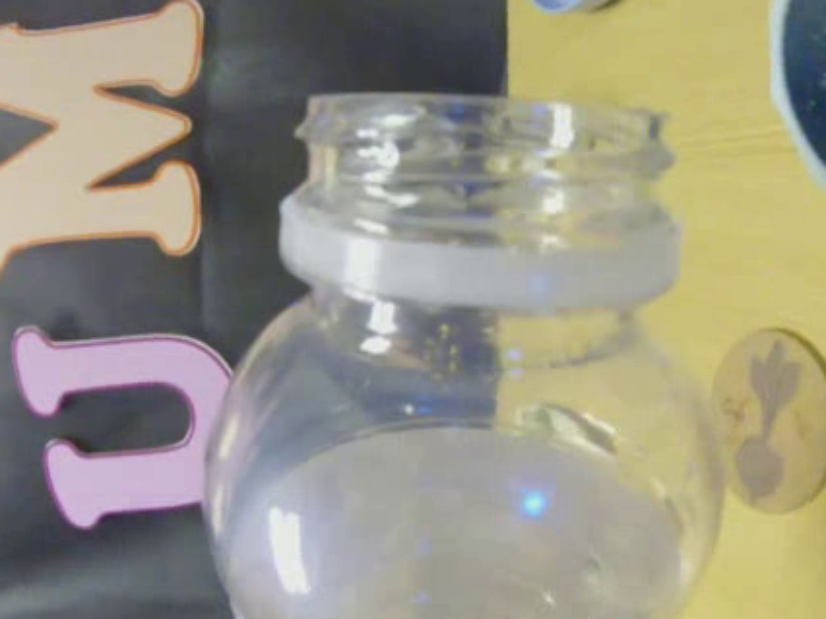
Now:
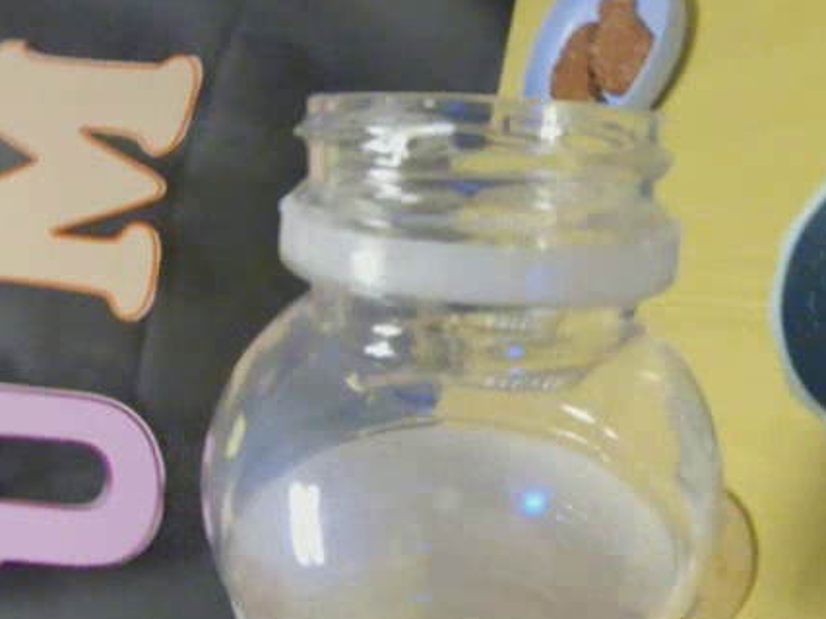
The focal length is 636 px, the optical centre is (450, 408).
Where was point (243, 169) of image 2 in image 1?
[266, 93]
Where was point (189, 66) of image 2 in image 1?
[187, 9]
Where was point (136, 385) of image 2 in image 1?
[201, 316]
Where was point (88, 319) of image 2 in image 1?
[140, 262]
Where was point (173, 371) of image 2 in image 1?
[235, 296]
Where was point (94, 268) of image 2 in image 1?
[136, 213]
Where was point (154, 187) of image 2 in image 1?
[179, 125]
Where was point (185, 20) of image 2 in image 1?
out of view
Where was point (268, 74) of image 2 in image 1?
out of view
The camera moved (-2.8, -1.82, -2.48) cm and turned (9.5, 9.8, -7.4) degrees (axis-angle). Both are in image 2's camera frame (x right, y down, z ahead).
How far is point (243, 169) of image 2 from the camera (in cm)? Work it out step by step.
Same point in image 1: (266, 93)
Lens distortion: too large to triangulate
Depth ≈ 65.5 cm
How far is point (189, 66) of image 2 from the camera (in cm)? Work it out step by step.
Same point in image 1: (187, 9)
Lens distortion: too large to triangulate
Depth ≈ 60.1 cm
